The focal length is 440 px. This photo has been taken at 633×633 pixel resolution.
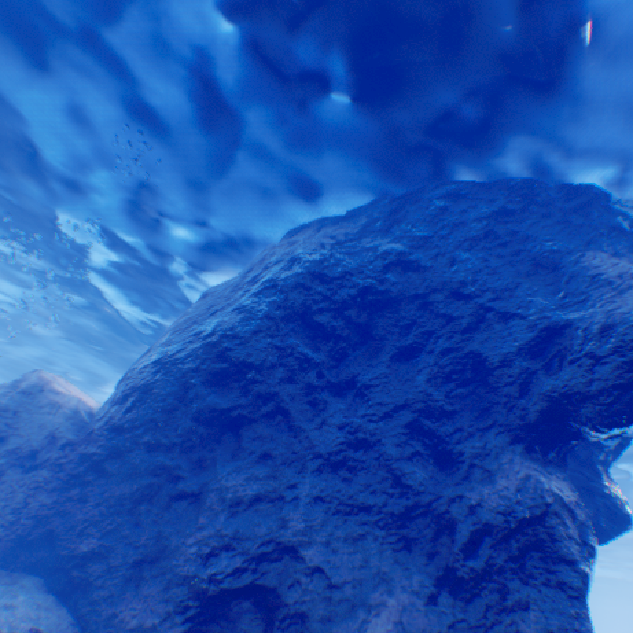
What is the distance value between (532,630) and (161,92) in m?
10.0

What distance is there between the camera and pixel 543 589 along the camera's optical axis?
16.8ft

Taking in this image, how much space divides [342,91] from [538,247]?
172 inches

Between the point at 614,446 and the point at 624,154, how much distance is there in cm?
502

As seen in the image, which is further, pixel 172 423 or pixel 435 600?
pixel 172 423

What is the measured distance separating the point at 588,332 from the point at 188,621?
22.5ft

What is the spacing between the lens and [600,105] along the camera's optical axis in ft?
23.5

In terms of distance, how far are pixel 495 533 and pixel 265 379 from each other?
422cm

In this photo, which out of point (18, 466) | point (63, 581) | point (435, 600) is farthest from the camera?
point (18, 466)

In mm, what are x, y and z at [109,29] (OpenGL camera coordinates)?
(-3434, 4708, -7675)

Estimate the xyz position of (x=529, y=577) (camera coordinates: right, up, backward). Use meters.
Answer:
(2.66, -3.27, -5.26)

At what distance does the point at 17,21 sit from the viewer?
7.86 metres

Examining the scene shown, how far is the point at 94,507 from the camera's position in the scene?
23.6 ft

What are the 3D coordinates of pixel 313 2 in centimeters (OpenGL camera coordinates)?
(-4, 454, -680)

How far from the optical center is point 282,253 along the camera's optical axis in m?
8.99

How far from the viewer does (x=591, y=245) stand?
25.5ft

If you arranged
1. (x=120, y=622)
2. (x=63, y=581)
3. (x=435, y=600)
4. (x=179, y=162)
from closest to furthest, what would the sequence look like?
1. (x=435, y=600)
2. (x=120, y=622)
3. (x=63, y=581)
4. (x=179, y=162)

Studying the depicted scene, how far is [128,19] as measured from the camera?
7495 millimetres

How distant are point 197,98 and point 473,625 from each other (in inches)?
368

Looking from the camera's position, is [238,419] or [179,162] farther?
[179,162]

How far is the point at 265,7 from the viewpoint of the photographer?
6976 mm

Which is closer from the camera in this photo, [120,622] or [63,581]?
[120,622]

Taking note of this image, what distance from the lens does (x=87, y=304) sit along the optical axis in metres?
15.4
